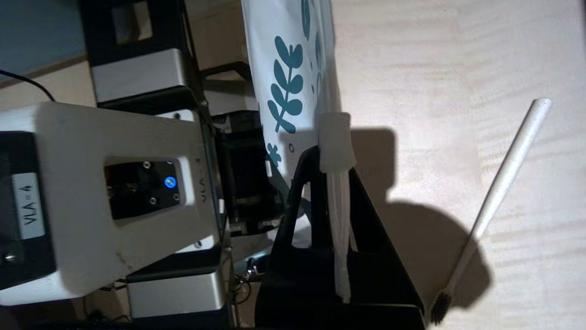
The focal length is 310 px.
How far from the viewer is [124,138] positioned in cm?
28.5

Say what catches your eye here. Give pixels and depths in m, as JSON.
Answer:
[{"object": "toothbrush", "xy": [495, 204], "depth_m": 0.219}]

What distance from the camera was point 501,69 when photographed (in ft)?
0.715

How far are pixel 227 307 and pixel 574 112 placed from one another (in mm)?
428

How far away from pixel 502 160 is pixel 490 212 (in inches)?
1.55

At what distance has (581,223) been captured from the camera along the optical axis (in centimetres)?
20.7

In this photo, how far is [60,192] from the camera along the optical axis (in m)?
0.214

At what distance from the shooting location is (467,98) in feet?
0.734

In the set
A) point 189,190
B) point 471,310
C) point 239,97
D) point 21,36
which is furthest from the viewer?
point 21,36

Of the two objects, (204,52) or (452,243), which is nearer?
(452,243)

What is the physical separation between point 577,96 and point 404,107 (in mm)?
116

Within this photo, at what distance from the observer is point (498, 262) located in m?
0.218

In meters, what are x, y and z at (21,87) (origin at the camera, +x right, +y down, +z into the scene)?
(-1.105, -0.314, 1.246)

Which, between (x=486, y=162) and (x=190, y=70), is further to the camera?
(x=190, y=70)

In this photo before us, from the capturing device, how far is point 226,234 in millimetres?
462

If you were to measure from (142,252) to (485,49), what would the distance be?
0.334m

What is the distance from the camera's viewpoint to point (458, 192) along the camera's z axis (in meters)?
0.225

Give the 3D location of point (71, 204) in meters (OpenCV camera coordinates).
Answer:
(-0.160, 0.028, 0.221)
